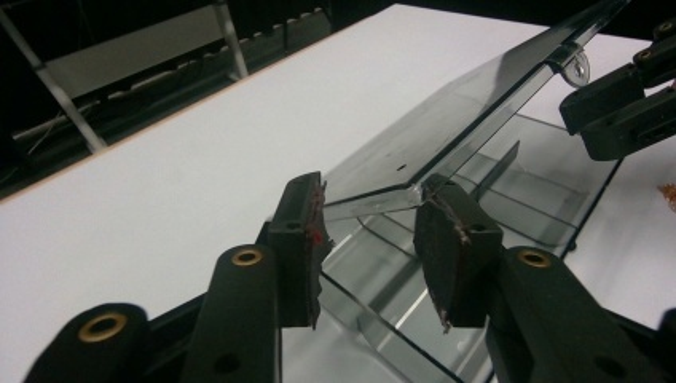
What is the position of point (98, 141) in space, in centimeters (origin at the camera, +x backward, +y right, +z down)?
(-140.3, -97.8, -20.4)

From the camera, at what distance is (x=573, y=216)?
22.6 centimetres

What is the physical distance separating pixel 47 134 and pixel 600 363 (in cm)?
204.1

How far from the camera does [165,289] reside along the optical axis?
0.23m

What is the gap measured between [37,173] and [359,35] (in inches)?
60.90

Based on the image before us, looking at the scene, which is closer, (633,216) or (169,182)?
(633,216)

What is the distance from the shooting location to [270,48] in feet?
6.72

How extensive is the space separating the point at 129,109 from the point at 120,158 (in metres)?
1.59

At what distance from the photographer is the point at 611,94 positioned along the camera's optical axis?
0.19 meters

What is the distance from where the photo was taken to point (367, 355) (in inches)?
7.09

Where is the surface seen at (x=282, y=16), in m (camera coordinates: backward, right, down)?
(-2.033, -0.317, -1.030)

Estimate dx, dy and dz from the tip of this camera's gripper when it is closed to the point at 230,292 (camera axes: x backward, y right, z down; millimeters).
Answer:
(51, -30, 12)

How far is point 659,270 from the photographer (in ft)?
0.64

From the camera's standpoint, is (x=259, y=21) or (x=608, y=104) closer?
(x=608, y=104)

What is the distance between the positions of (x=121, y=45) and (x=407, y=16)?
125.2cm

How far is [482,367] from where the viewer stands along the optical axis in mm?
167

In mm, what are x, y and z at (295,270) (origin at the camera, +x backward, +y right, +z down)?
(-77, -9, 18)

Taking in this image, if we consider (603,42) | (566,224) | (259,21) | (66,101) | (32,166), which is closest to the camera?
(566,224)

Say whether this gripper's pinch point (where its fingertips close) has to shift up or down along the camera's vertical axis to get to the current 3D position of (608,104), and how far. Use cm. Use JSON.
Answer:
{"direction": "up", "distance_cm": 5.5}

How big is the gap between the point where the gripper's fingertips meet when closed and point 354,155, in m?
0.19

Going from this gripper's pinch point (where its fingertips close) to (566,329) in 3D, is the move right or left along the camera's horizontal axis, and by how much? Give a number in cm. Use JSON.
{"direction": "right", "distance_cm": 2.4}

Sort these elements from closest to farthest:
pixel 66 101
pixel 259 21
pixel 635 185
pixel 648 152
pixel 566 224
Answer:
1. pixel 566 224
2. pixel 635 185
3. pixel 648 152
4. pixel 66 101
5. pixel 259 21

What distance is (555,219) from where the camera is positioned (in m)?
0.23

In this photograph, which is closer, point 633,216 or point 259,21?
point 633,216

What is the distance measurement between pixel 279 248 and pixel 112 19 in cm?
170.8

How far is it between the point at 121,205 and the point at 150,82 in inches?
72.61

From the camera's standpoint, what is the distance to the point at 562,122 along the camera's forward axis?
304 millimetres
